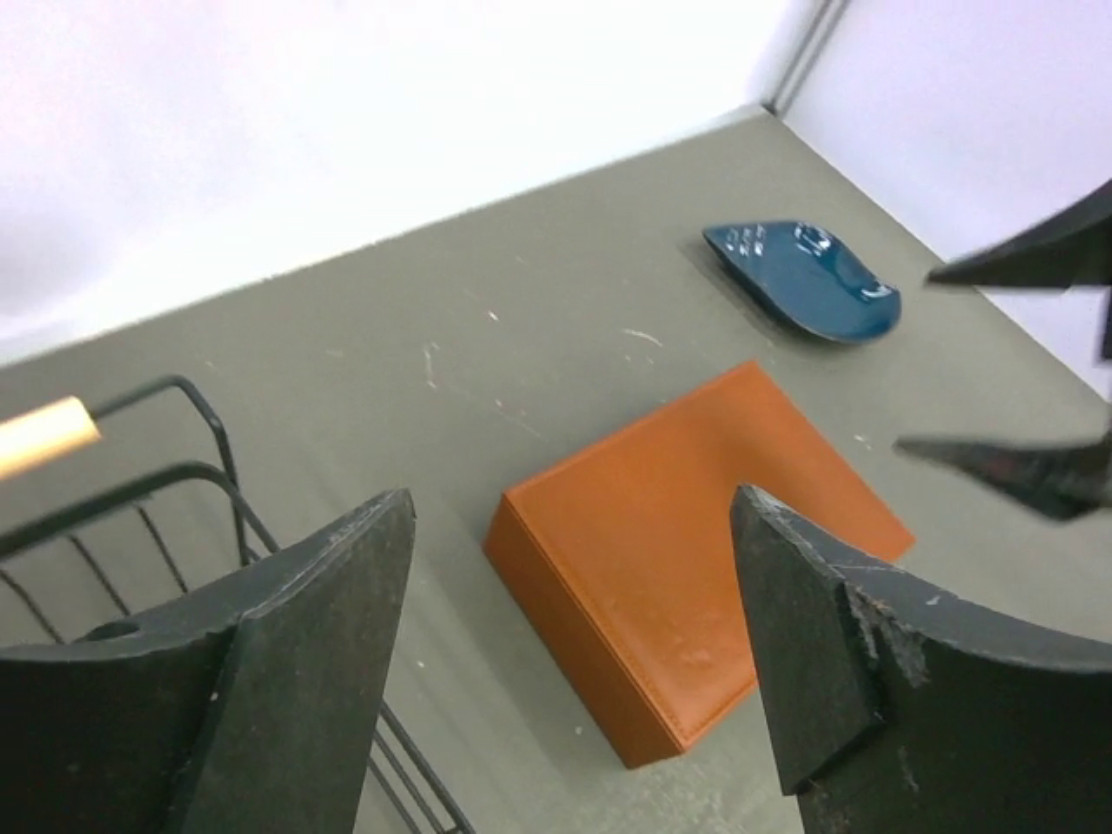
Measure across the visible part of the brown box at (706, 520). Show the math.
Physical size ~ 24.0 cm
Edge pixels: (556, 657), (812, 425)
Size in the image = sqrt((812 - 556)**2 + (657 - 425)**2) = 345 px
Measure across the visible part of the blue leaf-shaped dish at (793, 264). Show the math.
Physical size ~ 18.0 cm
Edge pixels: (739, 224), (880, 334)
Size in the image = sqrt((880 - 739)**2 + (334 - 224)**2) = 179 px
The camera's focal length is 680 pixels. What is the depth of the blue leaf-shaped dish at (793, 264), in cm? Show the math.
Depth = focal length * physical size / size in the image = 680 * 18.0 / 179 = 68.4 cm
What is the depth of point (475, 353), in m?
0.560
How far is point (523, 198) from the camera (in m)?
0.680
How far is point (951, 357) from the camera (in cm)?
71.6
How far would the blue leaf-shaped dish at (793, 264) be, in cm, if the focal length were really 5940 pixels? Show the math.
Depth = focal length * physical size / size in the image = 5940 * 18.0 / 179 = 597.3 cm
